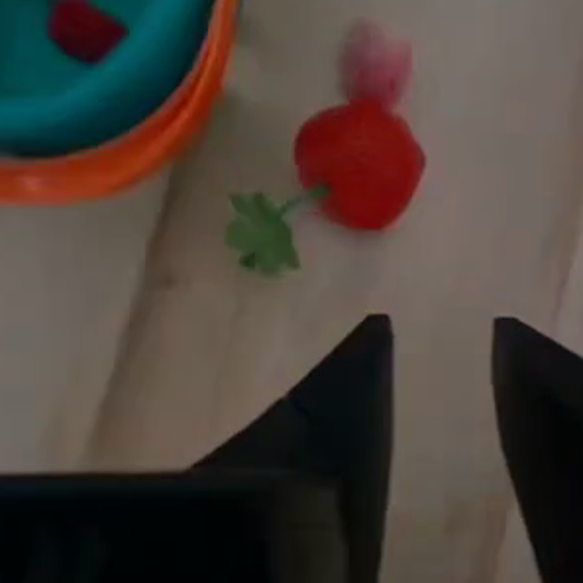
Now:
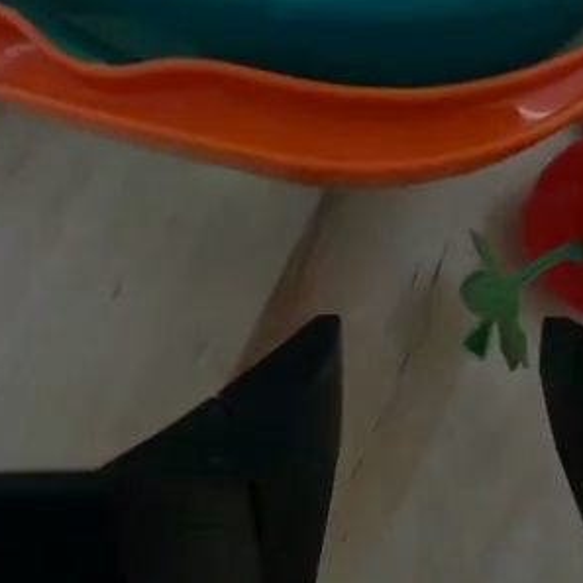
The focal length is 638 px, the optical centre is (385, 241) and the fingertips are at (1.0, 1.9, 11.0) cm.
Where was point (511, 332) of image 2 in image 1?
[287, 250]
